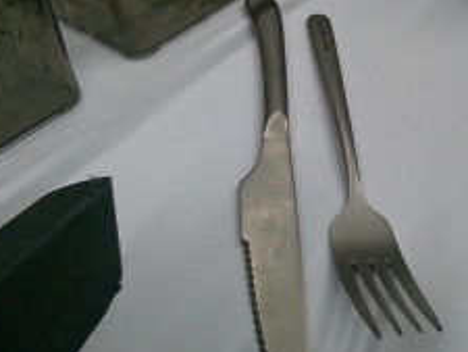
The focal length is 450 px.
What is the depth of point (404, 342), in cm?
13.8
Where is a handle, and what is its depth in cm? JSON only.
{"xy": [319, 23], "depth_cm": 24.8}
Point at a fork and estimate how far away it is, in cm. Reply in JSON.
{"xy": [369, 257], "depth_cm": 15.5}
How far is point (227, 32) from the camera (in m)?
0.244
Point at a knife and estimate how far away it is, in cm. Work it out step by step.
Position in the image: (267, 192)
Opposite edges: (241, 207), (293, 203)
Apparent span = √((293 − 241)² + (207 − 203)²) = 52 px
Real span ≈ 1.9 cm
Depth = focal length × real span / apparent span = 450 × 1.9 / 52 = 16.4 cm
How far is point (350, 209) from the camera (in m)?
0.169
